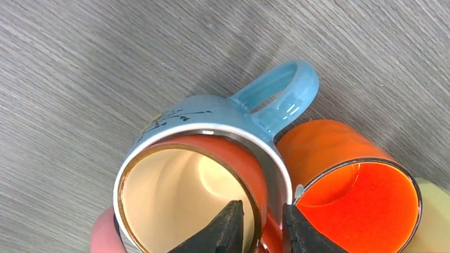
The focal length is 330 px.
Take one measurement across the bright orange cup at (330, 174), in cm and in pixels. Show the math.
True span ≈ 10.9 cm
Edges: (282, 138), (411, 236)
Span in pixels = √((411 − 282)² + (236 − 138)²) = 162 px
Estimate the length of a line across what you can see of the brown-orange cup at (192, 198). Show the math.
True span ≈ 6.4 cm
Edges: (118, 192), (267, 204)
Span in pixels = √((267 − 118)² + (204 − 192)²) = 149 px
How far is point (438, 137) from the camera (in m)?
0.275
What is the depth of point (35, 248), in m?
0.268
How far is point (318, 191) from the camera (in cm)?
27.1
